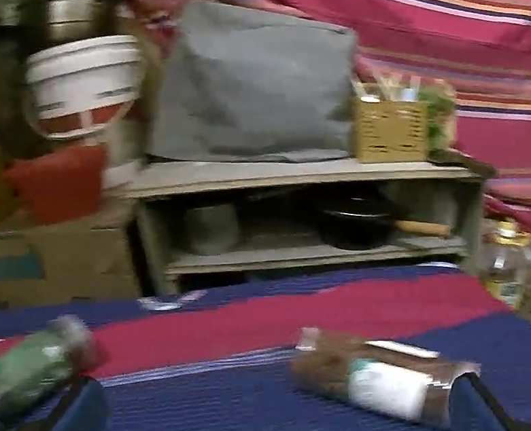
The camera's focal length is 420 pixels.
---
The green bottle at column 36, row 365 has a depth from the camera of 0.328 m.
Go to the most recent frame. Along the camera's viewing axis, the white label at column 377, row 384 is 0.285 m out.
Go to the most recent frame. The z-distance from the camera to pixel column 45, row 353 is 0.340 m.
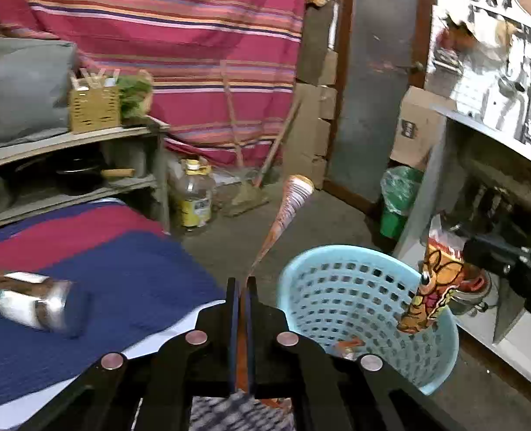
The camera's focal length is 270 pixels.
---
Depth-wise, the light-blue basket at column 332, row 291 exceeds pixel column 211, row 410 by 0.242 m.
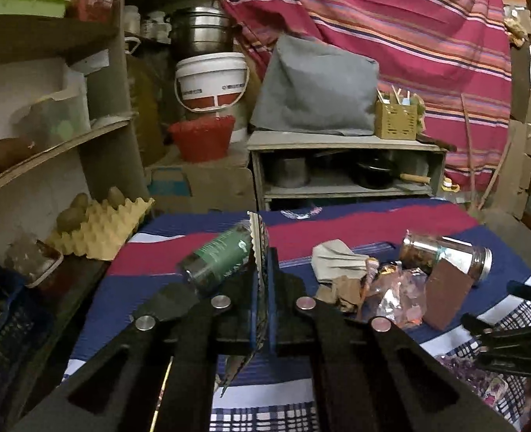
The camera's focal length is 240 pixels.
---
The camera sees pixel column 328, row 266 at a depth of 0.316 m.
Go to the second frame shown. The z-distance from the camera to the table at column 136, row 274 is 0.286 m.
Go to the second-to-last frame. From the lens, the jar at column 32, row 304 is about 0.169 m away.
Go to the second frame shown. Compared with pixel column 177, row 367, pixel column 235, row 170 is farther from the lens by 1.437 m.
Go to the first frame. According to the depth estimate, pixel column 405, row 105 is 0.823 m from the camera.
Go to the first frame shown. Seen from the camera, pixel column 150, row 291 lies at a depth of 0.873 m.
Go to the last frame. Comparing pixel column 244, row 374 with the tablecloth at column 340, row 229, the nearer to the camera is pixel column 244, row 374.
